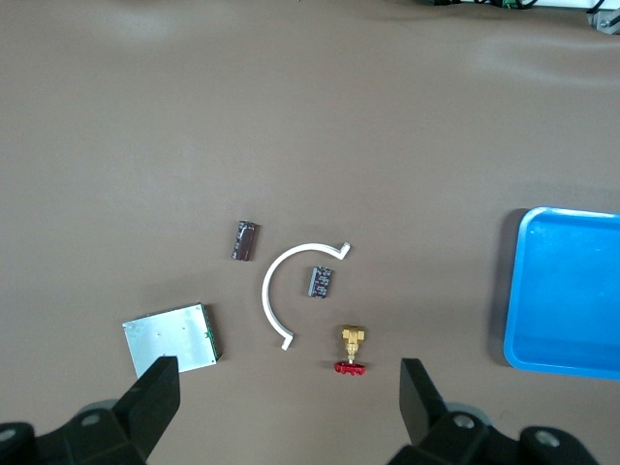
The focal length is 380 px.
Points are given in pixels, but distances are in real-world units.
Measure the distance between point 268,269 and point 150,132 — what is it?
0.979 feet

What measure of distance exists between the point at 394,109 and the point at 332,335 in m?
0.386

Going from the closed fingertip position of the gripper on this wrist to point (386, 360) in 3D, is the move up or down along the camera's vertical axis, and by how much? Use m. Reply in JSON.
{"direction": "down", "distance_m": 0.146}

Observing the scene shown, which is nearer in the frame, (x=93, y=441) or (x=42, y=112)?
(x=93, y=441)

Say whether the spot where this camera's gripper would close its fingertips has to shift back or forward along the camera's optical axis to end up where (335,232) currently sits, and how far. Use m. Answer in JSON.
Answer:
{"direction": "forward", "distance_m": 0.455}

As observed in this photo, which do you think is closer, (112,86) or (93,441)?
(93,441)

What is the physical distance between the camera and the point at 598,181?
61.4cm

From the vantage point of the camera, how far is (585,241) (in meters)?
0.616

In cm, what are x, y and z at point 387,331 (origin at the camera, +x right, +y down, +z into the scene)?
(12.5, 15.9, 62.5)

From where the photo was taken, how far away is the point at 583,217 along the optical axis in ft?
1.927

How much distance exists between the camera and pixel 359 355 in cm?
62.7

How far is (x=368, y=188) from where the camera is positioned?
617 millimetres

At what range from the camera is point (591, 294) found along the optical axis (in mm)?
619

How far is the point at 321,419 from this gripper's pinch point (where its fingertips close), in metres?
0.530

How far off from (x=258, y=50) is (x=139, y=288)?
43.8 centimetres

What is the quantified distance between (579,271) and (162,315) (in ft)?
2.244

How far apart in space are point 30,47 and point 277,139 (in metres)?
0.431

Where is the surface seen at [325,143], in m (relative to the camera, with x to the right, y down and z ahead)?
(0.019, -0.152, 0.614)

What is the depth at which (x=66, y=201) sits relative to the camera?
0.619 metres

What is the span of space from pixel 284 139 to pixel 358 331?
0.335 meters

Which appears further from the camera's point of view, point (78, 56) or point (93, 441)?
point (78, 56)

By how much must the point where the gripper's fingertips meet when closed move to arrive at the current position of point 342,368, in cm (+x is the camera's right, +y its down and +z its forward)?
(5.7, 14.7, 43.0)

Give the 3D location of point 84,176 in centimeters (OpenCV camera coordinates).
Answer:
(-37.9, -9.9, 61.8)

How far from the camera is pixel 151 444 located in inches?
4.97

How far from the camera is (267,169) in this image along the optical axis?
61.6 cm
